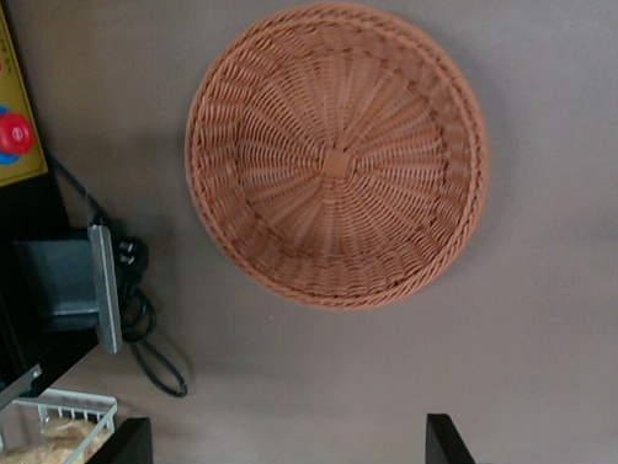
Q1. Hey, how wide's the basket near <337, 169>? No need to be exact. Write numbers in words.
A1. Twenty-nine centimetres

Q2. Tell me the distance from the viewpoint to the basket near <337, 169>. No need to be exact. Write numbers in words.
A2. Fifty centimetres

